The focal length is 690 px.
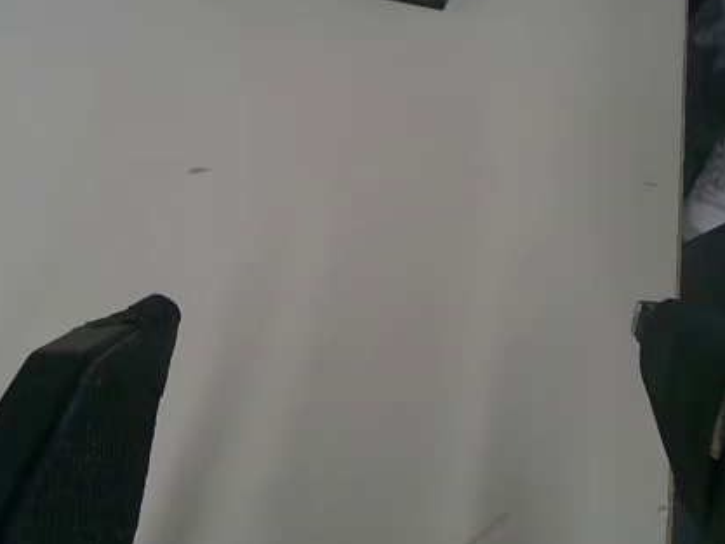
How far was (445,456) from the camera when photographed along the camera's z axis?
0.618ft

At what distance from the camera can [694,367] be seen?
85 mm

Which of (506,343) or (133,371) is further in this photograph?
(506,343)

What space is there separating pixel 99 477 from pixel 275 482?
118 millimetres

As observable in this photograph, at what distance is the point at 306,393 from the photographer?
20.0 cm

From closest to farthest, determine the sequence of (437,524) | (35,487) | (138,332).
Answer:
(35,487), (138,332), (437,524)

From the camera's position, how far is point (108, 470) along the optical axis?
7.6cm

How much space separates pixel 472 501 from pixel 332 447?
4.0 centimetres

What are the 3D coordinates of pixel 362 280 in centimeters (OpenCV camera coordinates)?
(0.0, 0.3, 22.4)

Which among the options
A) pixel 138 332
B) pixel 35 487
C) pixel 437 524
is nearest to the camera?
pixel 35 487

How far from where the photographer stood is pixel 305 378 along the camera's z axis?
0.668 feet

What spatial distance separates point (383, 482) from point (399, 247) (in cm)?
8.0

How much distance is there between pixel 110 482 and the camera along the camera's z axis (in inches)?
3.01

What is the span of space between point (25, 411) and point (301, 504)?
0.412 ft

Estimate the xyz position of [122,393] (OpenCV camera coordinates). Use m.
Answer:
(-0.028, 0.014, 0.080)

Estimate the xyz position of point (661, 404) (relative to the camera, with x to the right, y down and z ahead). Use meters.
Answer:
(0.041, 0.018, 0.094)

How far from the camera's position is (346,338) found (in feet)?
0.69

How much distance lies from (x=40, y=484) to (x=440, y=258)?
6.95 inches

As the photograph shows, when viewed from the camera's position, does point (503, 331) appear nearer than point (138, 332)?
No

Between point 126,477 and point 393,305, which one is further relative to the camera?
point 393,305

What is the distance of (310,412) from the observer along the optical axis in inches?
7.76

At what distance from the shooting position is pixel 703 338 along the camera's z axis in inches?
3.32

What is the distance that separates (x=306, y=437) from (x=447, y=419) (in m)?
0.04
